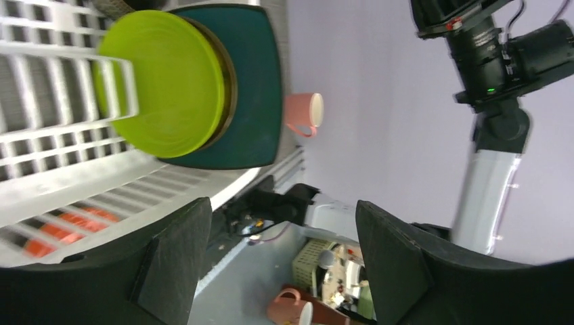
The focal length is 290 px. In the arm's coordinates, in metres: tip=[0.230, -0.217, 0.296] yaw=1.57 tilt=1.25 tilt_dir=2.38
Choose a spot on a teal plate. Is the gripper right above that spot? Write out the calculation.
Teal plate: pixel (246, 148)
Where the gripper would land: (13, 168)
Offset right in the picture ~ 0.162 m
Offset up in the picture ~ 0.012 m
Picture right, in the arm's axes = (cos(yaw), sin(yaw)) = (cos(1.57), sin(1.57)) = (0.001, 1.000)
Picture up, in the arm's axes = (-sin(yaw), cos(yaw)) = (-1.000, 0.001)
Move = offset right * picture right + offset up * picture up = 0.162 * (0.001, 1.000) + 0.012 * (-1.000, 0.001) = (-0.012, 0.162) m
Target = tip + move = (0.230, -0.217) + (-0.012, 0.162) = (0.218, -0.055) m
Length of the move = sqrt((-0.012)**2 + 0.162**2) = 0.162 m
Lined up (within 0.02 m)? 0.162 >= 0.02, so no
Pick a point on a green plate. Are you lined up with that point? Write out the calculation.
Green plate: pixel (152, 38)
Where the gripper would land: (13, 168)
Offset right in the picture ~ 0.090 m
Offset up in the picture ~ 0.127 m
Picture right, in the arm's axes = (cos(yaw), sin(yaw)) = (cos(1.57), sin(1.57)) = (0.001, 1.000)
Picture up, in the arm's axes = (-sin(yaw), cos(yaw)) = (-1.000, 0.001)
Move = offset right * picture right + offset up * picture up = 0.090 * (0.001, 1.000) + 0.127 * (-1.000, 0.001) = (-0.127, 0.090) m
Target = tip + move = (0.230, -0.217) + (-0.127, 0.090) = (0.103, -0.127) m
Length of the move = sqrt((-0.127)**2 + 0.090**2) = 0.156 m
Lined up (within 0.02 m)? 0.156 >= 0.02, so no
